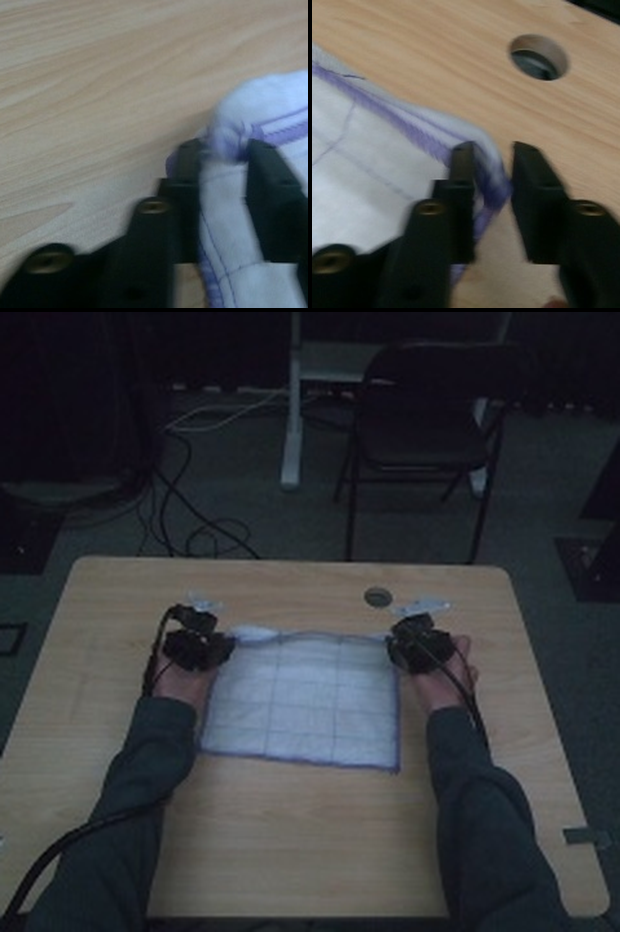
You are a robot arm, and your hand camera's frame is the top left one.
* **estimated depth of point (5, 57) (cm):** 20.1
* **camera-to-point (194, 28) distance (cm):** 20.1
* **point (73, 97) / point (5, 57) distance (cm):** 5.9
* **point (210, 290) depth value (cm):** 10.6
* **point (135, 273) camera range (cm):** 5.5
* **depth diff point (224, 75) - point (103, 257) (cm):** 11.0
* **point (73, 97) distance to camera (cm):** 18.0
